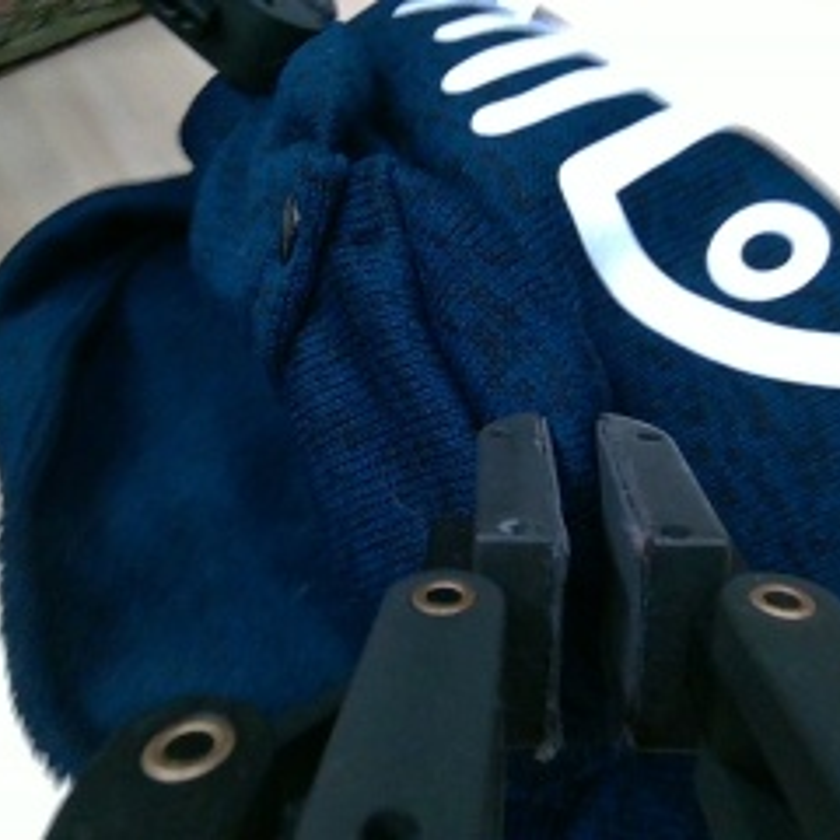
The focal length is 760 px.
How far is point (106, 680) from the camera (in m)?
0.135
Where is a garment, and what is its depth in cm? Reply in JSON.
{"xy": [460, 239], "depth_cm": 11.5}
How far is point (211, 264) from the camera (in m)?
0.130
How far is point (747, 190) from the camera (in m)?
0.123
